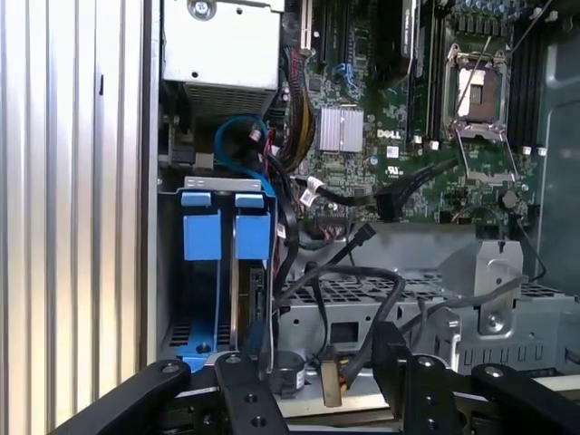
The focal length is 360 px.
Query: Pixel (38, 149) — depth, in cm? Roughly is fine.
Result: About 32 cm
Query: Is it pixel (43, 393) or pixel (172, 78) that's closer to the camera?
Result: Pixel (172, 78)
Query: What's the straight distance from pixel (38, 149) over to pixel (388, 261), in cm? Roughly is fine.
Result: About 36 cm
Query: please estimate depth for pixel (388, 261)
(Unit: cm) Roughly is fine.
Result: About 39 cm
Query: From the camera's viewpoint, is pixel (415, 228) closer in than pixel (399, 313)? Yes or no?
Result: No
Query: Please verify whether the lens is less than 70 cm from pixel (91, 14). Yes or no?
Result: Yes
